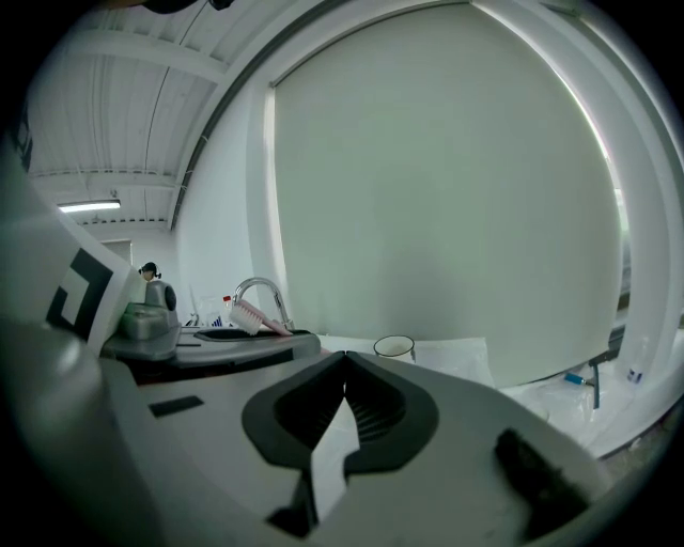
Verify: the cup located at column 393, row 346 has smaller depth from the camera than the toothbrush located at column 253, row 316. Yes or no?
No.
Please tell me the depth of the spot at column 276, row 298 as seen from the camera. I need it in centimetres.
Looks like 46.0 cm.
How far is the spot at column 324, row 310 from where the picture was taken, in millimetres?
696 mm or so.
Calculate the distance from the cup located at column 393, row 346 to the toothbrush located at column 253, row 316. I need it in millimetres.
Straight line: 287 mm.
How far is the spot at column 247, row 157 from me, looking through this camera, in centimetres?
66.4 cm, roughly.
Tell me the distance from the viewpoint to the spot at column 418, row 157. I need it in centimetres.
I'd estimate 44.5 cm.
